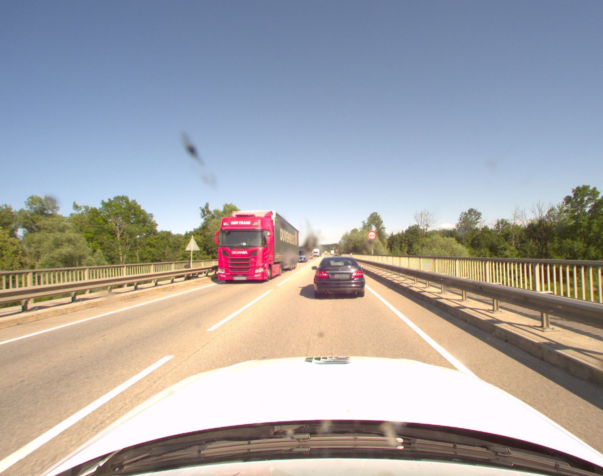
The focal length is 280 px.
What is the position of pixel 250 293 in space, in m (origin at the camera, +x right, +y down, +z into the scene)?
(-1.90, 2.14, 10.74)

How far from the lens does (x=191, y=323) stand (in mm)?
6319

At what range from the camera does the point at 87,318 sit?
7.13m

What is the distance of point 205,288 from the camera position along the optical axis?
12879 mm

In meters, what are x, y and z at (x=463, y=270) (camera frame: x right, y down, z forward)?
(5.53, 1.09, 8.98)

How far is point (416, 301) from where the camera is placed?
7932 mm

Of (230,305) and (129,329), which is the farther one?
(230,305)

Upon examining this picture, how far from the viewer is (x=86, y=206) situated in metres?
74.8

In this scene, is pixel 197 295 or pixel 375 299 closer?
pixel 375 299

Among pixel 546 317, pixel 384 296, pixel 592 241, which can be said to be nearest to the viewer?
pixel 546 317

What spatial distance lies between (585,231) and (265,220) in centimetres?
6769

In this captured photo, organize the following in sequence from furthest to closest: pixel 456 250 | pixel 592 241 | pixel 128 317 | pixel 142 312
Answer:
1. pixel 592 241
2. pixel 456 250
3. pixel 142 312
4. pixel 128 317

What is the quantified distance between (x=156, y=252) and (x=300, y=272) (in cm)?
6019

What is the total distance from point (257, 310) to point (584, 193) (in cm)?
7521

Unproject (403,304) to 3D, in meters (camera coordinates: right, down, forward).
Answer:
(2.89, 1.84, 7.51)

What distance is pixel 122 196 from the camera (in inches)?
2864

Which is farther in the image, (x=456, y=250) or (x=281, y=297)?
(x=456, y=250)

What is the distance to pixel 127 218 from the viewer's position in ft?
229

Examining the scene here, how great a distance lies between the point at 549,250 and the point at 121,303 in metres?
81.6

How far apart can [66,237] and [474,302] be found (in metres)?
56.7

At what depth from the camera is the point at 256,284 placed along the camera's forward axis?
13.9 m

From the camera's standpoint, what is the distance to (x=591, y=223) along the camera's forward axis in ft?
166

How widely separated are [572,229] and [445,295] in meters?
69.4
